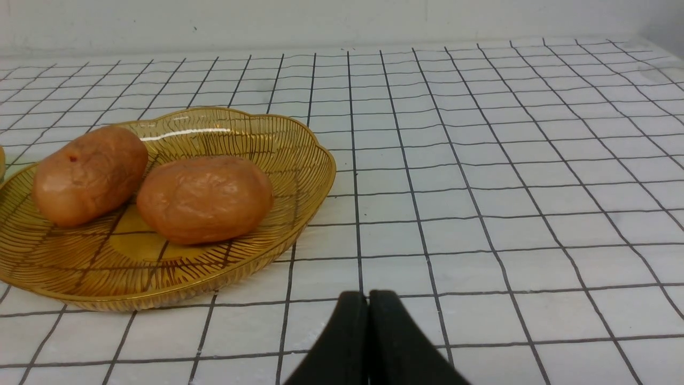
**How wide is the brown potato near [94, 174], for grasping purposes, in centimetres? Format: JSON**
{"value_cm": 5.9}

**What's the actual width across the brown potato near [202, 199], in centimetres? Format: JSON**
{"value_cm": 6.1}

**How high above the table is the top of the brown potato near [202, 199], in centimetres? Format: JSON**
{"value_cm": 6.5}

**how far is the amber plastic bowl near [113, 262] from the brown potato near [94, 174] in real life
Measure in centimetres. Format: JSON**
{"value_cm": 6.7}

